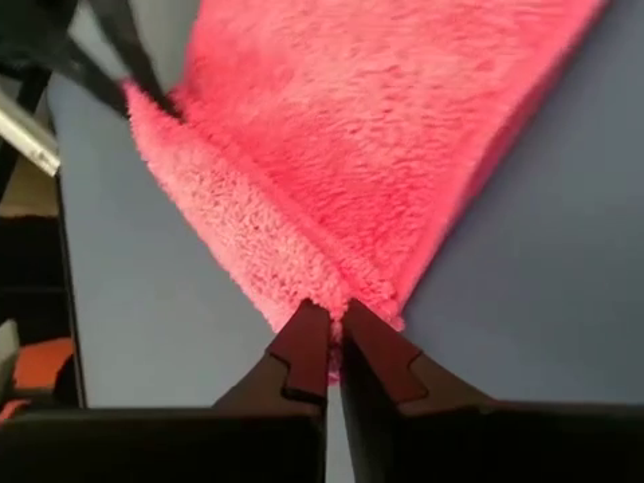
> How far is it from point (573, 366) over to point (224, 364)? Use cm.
11.8cm
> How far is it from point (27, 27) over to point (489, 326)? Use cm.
21.4cm
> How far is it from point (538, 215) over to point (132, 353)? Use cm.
19.3cm
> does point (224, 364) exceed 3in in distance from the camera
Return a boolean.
true
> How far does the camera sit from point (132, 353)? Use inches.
8.4in
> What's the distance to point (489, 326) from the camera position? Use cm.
10.7cm
